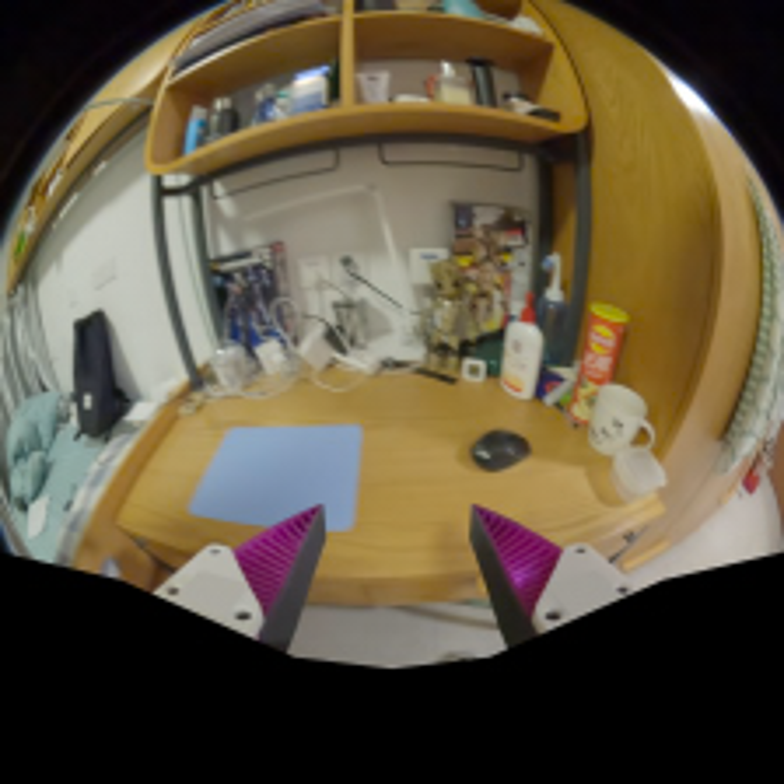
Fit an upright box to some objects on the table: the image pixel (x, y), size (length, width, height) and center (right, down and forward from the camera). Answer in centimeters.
- black computer mouse: [502, 449]; [9.2, 4.7, 3.1]; [16.2, 9.0, 43.1] cm

